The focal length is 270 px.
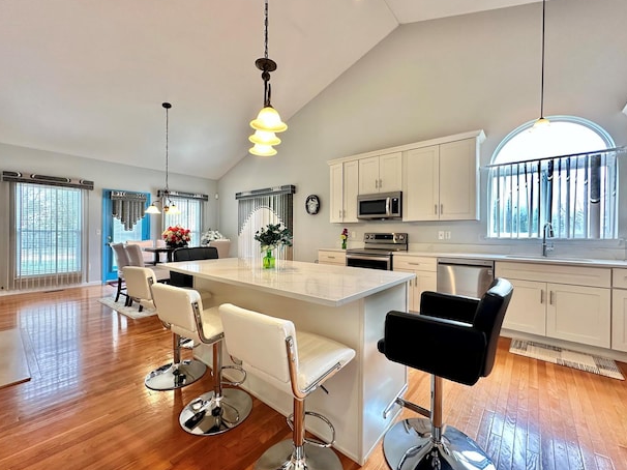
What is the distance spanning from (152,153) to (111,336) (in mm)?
4364

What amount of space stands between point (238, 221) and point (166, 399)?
5.66 m

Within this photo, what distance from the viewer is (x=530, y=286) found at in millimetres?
2788

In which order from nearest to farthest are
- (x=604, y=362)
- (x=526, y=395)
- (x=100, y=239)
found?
1. (x=526, y=395)
2. (x=604, y=362)
3. (x=100, y=239)

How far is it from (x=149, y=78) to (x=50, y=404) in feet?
13.8

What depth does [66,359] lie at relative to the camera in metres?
2.59

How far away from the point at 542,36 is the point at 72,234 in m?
8.30

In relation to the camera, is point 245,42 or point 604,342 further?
point 245,42

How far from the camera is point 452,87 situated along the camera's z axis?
149 inches

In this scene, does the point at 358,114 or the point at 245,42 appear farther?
the point at 358,114

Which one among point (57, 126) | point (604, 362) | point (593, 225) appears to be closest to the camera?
point (604, 362)

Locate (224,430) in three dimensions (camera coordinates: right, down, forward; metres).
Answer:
(-0.54, 1.19, 1.67)

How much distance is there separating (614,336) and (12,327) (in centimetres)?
641

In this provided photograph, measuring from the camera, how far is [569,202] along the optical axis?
10.0 feet

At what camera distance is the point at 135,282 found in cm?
214

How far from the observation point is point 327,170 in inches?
208

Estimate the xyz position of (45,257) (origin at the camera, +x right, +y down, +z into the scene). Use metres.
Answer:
(-5.11, 0.42, 5.29)

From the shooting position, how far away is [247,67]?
4.33m

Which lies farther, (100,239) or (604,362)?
(100,239)

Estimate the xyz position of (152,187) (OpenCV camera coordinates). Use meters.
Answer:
(-3.92, -1.15, 6.70)

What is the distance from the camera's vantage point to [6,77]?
368 cm

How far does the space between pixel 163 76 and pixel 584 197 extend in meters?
5.76

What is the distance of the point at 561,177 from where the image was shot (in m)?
3.09
